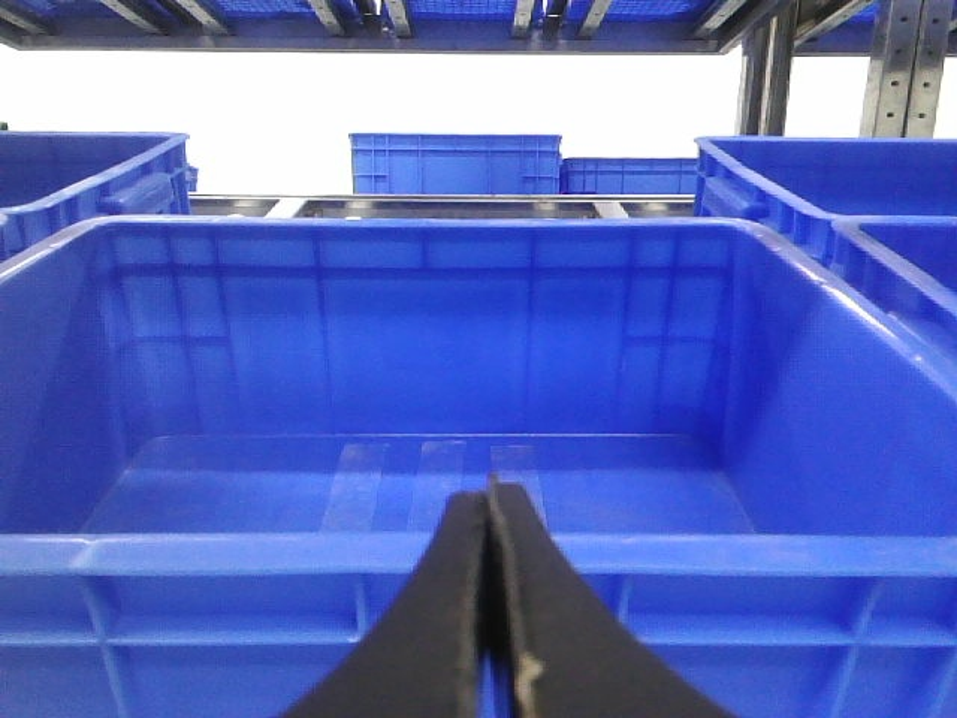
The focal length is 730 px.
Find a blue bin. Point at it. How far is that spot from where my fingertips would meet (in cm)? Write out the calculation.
Where the fingertips would meet: at (492, 544), depth: about 11.7 cm
Blue bin: at (391, 163), depth: about 151.5 cm
Ahead = object depth - fingertip depth = 151.5 - 11.7 = 139.8 cm
Right of the fingertips: about -17.3 cm
Down from the fingertips: about -39.8 cm
Straight-line distance = sqrt(ahead^2 + right^2 + down^2) = sqrt(139.8^2 + (-17.3)^2 + (-39.8)^2) = 146.4 cm
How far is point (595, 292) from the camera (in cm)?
49.0
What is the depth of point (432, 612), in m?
0.079
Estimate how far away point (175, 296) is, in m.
0.486
